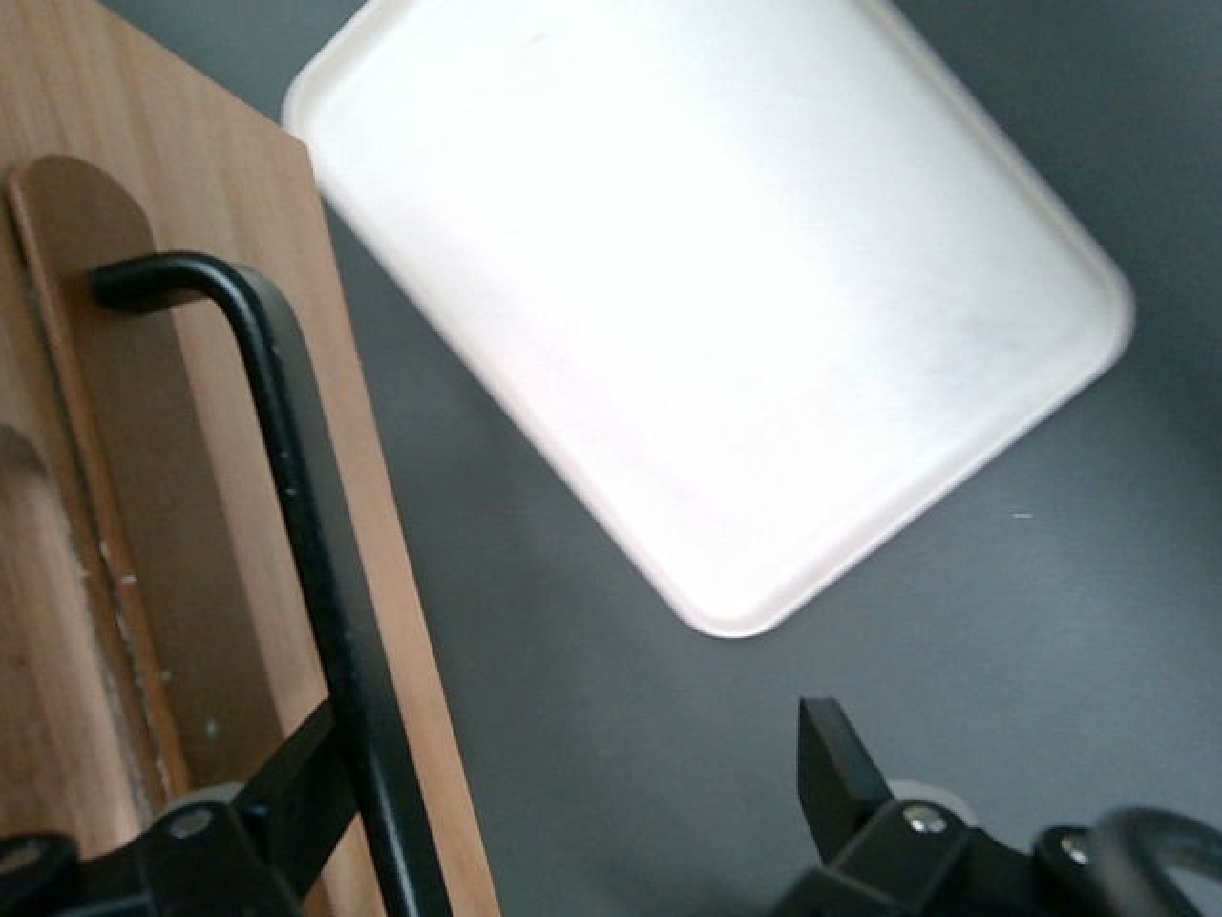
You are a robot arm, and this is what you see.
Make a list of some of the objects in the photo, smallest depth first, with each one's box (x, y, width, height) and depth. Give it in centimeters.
- wooden box with handle: [0, 0, 498, 915]; 12.9 cm
- white plastic tray: [286, 0, 846, 636]; 37.9 cm

